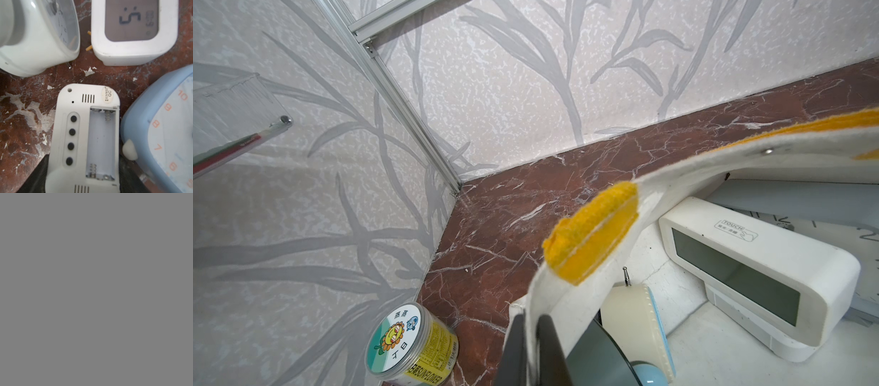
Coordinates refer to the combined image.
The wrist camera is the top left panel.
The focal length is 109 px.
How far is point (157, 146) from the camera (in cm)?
8.3
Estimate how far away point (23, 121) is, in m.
0.13
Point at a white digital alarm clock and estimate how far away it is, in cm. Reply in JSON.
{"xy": [86, 127], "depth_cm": 8.7}
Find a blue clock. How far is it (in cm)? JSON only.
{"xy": [181, 133], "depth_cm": 8.5}
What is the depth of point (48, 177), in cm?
7.8
